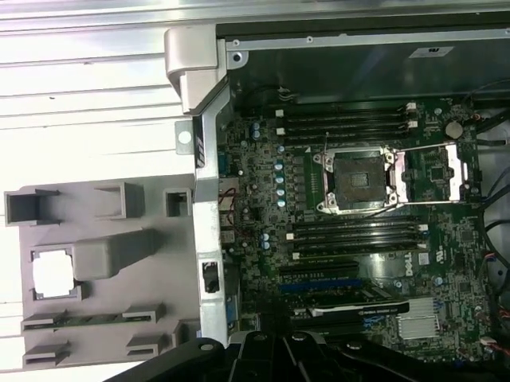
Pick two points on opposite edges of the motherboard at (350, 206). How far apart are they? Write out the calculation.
Physical span ≈ 26.1 cm
Endpoints: (346, 104), (357, 333)
Span in the image = sqrt((357 - 346)^2 + (333 - 104)^2) = 229 px
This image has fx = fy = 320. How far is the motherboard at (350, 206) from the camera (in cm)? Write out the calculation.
Distance = focal length * physical span / span in the image = 320 * 26.1 / 229 = 36.5 cm
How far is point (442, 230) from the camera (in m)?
0.361
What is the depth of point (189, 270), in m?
0.365
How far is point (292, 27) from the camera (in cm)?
21.1
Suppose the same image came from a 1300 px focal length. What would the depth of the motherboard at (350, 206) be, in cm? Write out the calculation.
Distance = focal length * physical span / span in the image = 1300 * 26.1 / 229 = 148.2 cm
